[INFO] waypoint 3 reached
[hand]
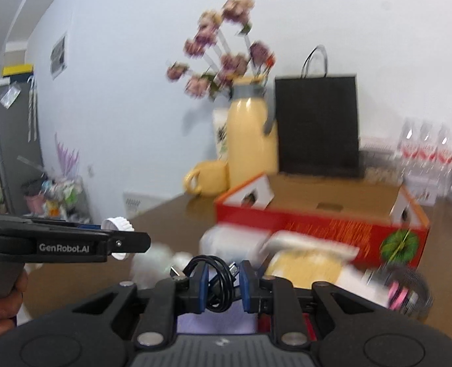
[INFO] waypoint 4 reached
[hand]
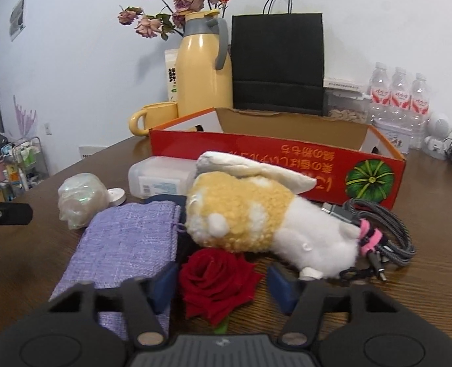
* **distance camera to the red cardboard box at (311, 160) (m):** 0.262
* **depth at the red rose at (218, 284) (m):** 0.142
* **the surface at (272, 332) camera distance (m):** 0.136
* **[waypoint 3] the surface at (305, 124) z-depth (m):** 0.670
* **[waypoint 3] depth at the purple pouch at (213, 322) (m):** 0.197
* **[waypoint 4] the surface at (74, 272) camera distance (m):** 0.149
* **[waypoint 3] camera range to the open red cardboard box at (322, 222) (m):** 0.312
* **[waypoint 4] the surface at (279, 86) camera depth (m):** 0.600
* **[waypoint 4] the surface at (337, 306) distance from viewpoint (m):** 0.076
